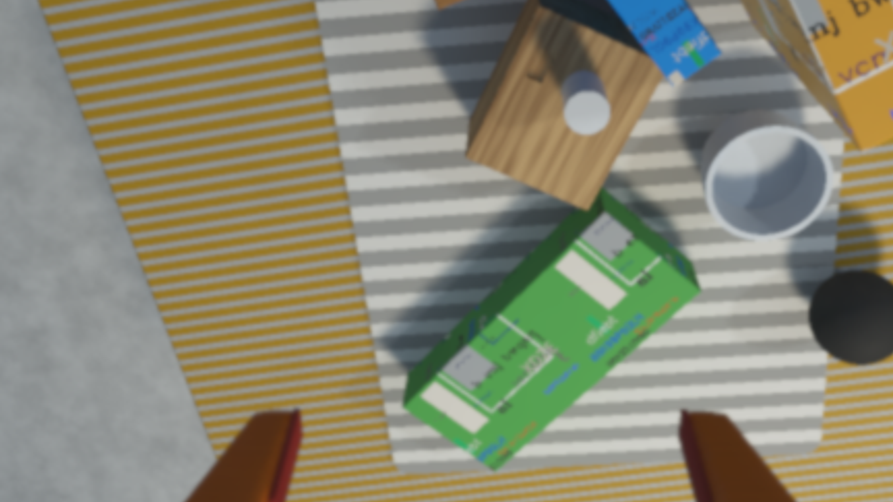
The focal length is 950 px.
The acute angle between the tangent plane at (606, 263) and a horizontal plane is 0 degrees.
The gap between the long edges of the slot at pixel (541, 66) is 1 cm.
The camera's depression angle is 61 degrees.
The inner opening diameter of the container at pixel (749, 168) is 6 cm.
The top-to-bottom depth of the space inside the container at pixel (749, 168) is 3 cm.
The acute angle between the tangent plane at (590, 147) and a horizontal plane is 0 degrees.
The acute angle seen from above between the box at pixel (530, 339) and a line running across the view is 50 degrees.
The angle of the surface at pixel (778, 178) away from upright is 90 degrees.
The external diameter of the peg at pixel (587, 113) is 2 cm.
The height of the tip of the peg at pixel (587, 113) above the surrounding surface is 3 cm.
